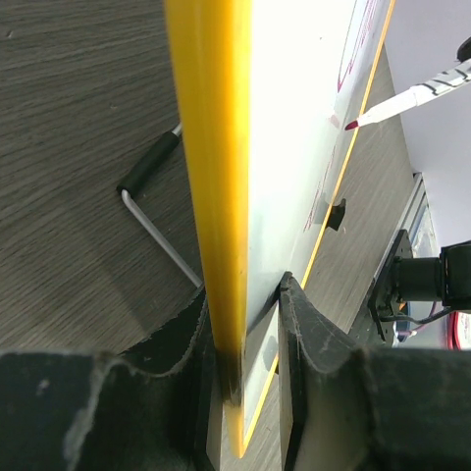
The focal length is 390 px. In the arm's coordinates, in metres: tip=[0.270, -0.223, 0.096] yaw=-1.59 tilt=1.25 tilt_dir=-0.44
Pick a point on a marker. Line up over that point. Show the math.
Marker: at (453, 78)
Spot straight below the gripper: (119, 289)
Error right in the picture: about 0.072 m
Error up in the picture: about 0.097 m
Picture right, in the arm's axes = (cos(yaw), sin(yaw)) = (cos(-1.59), sin(-1.59)) = (-0.019, -1.000)
Picture up, in the arm's axes = (-sin(yaw), cos(yaw)) = (1.000, -0.019)
Move = error right * picture right + error up * picture up = 0.072 * (-0.019, -1.000) + 0.097 * (1.000, -0.019) = (0.096, -0.074) m
New position = tip + move = (0.270, -0.223) + (0.096, -0.074) = (0.366, -0.297) m
Length of the move = sqrt(0.096^2 + (-0.074)^2) = 0.121 m
Already lined up (within 0.02 m)? 0.121 >= 0.02, so no
